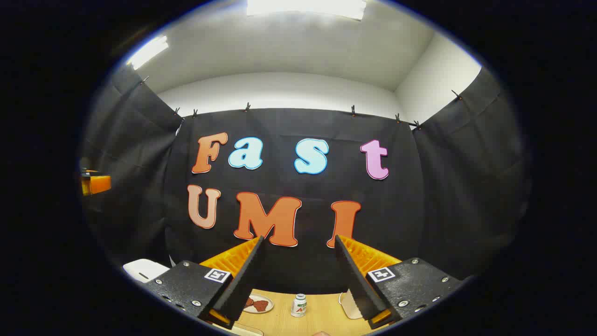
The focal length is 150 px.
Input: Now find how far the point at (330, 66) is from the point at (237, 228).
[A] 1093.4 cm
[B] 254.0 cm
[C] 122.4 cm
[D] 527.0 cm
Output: [B]
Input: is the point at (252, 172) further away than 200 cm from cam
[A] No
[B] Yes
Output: [A]
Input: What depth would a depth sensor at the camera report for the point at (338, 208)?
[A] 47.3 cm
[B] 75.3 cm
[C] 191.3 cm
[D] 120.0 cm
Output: [B]
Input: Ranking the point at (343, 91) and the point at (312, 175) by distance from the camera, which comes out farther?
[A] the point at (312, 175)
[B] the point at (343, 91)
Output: [B]
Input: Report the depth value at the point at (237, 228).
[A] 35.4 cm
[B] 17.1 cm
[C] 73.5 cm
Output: [C]
